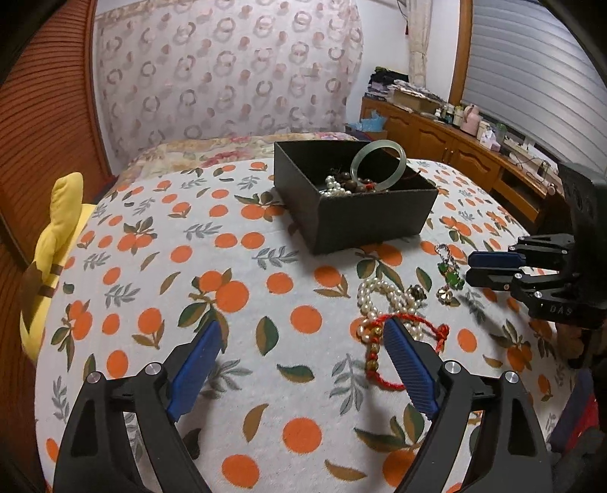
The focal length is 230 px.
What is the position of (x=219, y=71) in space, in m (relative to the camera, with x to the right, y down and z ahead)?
(-0.670, -1.507, 1.337)

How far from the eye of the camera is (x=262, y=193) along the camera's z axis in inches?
10.22

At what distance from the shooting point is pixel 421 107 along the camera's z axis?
1.338 m

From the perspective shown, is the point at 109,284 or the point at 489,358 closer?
the point at 489,358

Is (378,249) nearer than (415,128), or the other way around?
(378,249)

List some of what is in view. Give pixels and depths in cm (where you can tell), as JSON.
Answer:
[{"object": "red cord bracelet", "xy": [383, 364]}, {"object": "pale green bangle", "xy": [378, 163]}, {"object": "pearl strand", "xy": [383, 300]}, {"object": "yellow plush toy", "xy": [49, 258]}, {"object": "black box", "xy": [364, 224], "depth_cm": 18.5}, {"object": "floral cover", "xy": [213, 152], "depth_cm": 108.6}]

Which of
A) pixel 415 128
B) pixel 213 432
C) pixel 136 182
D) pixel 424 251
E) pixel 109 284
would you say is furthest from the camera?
pixel 415 128

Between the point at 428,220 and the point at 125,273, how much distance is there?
32.8 centimetres

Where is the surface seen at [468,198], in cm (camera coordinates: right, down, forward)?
(28.8, -10.5, 32.3)

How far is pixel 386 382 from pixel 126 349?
0.173m

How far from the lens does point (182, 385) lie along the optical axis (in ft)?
0.213

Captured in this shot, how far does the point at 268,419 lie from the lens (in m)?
0.104

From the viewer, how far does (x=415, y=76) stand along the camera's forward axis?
1441mm

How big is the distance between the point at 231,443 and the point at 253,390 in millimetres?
36

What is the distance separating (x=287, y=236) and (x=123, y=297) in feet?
0.505

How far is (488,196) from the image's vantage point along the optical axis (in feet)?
1.146

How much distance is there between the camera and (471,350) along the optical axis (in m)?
0.136

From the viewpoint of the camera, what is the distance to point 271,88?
62.68 inches
